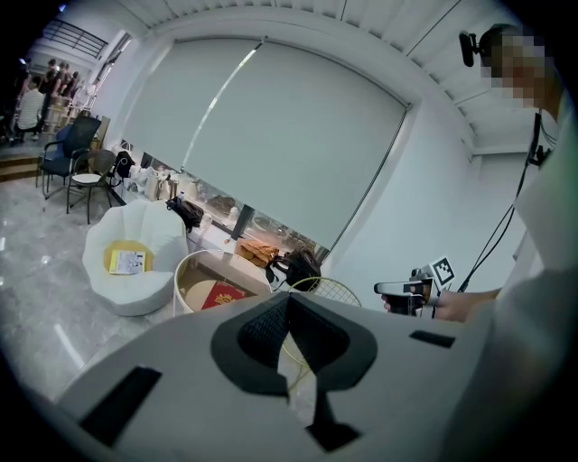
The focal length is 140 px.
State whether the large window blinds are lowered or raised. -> The large window blinds are lowered.
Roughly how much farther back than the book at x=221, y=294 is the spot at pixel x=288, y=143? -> It's 484 mm farther away.
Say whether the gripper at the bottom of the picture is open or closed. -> The gripper appears closed, with its jaws meeting in the middle.
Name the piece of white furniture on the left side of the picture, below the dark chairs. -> A white padded armchair
